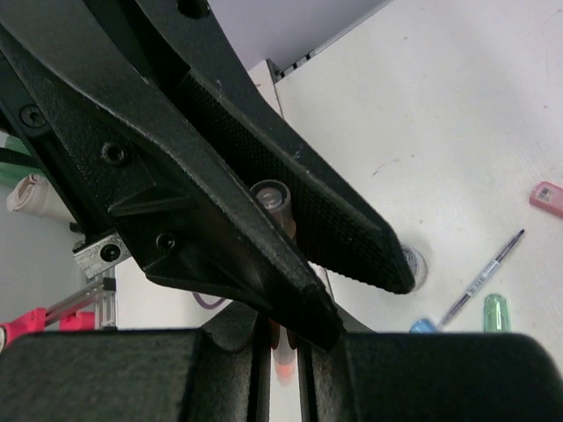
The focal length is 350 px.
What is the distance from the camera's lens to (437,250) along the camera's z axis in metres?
0.420

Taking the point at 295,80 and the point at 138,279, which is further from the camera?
the point at 138,279

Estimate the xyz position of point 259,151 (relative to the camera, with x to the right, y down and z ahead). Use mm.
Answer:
(-6, -13, 72)

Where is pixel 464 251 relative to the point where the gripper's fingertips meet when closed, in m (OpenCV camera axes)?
(0.208, 0.024, 0.254)

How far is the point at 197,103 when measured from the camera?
79 millimetres

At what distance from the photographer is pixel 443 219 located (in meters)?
0.425

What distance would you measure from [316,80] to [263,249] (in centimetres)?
57.9

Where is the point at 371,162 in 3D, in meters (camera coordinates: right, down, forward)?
(0.119, -0.078, 0.497)

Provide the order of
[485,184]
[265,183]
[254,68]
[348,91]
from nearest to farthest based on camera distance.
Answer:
[265,183] → [485,184] → [348,91] → [254,68]

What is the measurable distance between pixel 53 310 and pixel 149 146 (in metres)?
0.968

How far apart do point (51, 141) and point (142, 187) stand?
3.0 centimetres

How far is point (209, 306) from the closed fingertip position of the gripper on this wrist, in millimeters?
485

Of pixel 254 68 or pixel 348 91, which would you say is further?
pixel 254 68

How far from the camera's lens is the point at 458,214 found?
416mm

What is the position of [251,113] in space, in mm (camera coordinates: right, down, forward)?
(-8, -22, 73)

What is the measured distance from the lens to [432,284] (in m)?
0.415

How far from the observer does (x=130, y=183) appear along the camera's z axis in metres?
0.092

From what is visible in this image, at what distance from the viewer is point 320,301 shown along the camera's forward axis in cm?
6.6

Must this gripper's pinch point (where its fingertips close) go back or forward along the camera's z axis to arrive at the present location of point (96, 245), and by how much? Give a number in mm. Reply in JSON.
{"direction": "back", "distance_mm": 43}

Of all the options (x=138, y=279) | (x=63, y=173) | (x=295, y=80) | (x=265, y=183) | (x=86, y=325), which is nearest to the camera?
(x=265, y=183)

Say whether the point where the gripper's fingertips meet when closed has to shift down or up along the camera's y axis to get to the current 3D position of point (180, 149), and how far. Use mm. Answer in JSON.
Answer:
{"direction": "up", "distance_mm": 30}

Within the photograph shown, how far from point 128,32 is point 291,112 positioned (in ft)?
1.758

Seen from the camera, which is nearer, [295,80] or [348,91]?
[348,91]

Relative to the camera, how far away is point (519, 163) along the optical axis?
1.288ft

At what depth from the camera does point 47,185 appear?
2.342ft

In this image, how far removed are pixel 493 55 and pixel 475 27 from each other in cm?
5.4
